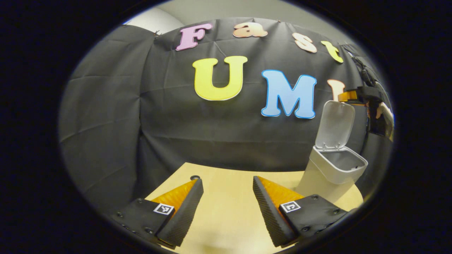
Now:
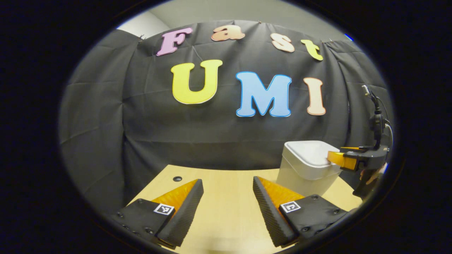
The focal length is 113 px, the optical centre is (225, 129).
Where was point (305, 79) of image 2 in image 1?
[329, 81]
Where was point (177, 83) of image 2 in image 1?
[199, 79]
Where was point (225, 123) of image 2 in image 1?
[249, 122]
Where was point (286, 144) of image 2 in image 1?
[314, 146]
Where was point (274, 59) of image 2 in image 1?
[299, 58]
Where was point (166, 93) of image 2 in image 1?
[188, 89]
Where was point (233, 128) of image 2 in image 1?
[257, 127]
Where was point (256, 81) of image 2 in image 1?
[282, 80]
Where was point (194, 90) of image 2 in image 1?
[217, 86]
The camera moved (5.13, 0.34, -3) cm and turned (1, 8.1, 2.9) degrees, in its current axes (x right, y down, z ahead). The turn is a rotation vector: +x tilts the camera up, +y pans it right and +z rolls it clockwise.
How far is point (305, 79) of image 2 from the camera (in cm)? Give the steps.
In image 1: (329, 81)
Lens distortion: too large to triangulate
Depth by eye ≈ 65.5 cm
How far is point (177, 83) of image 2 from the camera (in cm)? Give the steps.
In image 1: (199, 79)
Lens distortion: too large to triangulate
Depth by eye ≈ 68.3 cm
